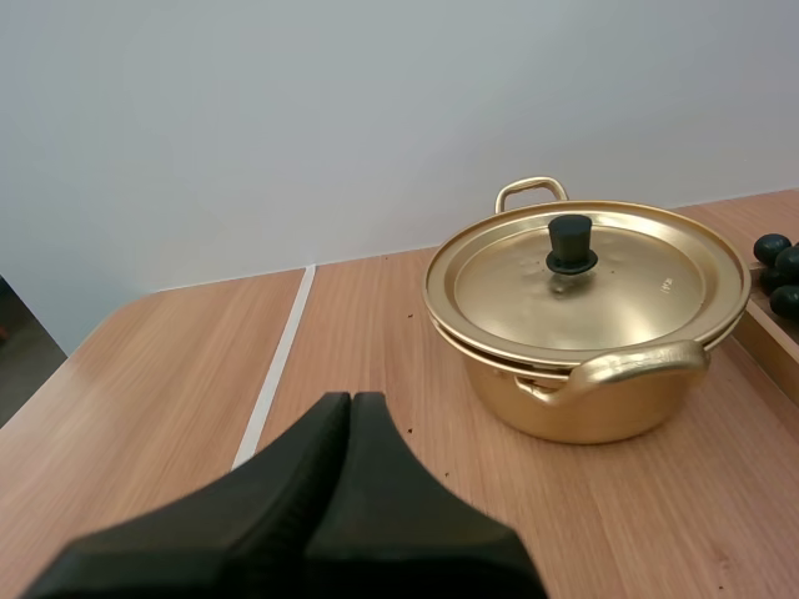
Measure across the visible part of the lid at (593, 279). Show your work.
Real span ~ 16.7 cm
Edges: (426, 305), (739, 257)
Span in the image = sqrt((739 - 426)**2 + (305 - 257)**2) = 317 px
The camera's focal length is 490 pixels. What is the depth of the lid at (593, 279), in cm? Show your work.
Depth = focal length * real span / span in the image = 490 * 16.7 / 317 = 25.8 cm
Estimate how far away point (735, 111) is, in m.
0.419
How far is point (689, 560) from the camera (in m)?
0.204
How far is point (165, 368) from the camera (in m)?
0.401
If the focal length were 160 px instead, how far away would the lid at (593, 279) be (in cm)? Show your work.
Depth = focal length * real span / span in the image = 160 * 16.7 / 317 = 8.4 cm
